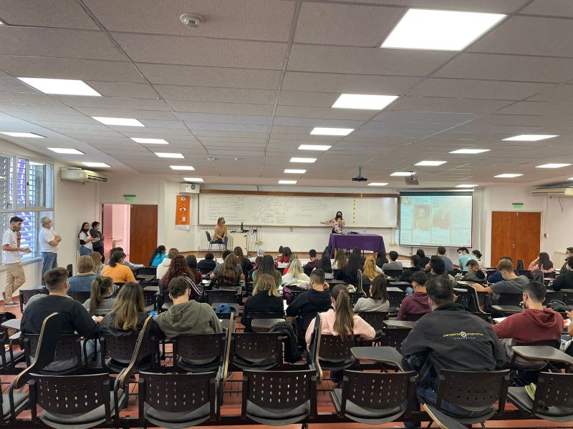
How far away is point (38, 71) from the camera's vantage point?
314 cm

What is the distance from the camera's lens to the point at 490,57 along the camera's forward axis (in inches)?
105

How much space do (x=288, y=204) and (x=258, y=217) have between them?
4.01ft

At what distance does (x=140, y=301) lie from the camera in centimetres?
323

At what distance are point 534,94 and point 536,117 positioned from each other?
3.14ft

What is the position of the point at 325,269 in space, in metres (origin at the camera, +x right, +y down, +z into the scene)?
(0.72, 1.01, 7.00)

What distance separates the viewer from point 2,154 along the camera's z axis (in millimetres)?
6891

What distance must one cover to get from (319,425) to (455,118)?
355cm

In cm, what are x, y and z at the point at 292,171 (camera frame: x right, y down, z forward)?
(16, -114, 1014)

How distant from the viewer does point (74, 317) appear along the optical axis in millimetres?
3037

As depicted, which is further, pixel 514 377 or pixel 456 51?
pixel 514 377

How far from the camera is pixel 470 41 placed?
2432 mm

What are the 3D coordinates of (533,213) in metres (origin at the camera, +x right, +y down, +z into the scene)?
(8.57, -0.04, 13.17)

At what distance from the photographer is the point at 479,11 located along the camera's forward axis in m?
2.05

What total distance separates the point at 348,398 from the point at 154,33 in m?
2.63

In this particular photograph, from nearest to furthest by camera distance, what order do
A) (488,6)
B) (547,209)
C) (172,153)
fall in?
(488,6) → (172,153) → (547,209)

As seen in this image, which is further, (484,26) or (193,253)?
(193,253)

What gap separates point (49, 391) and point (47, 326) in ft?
2.06

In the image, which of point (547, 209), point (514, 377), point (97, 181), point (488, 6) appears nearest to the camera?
point (488, 6)

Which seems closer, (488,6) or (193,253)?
(488,6)

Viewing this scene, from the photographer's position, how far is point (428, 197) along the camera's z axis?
1406cm

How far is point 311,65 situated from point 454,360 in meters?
2.26

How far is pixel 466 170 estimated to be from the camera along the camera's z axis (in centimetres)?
923
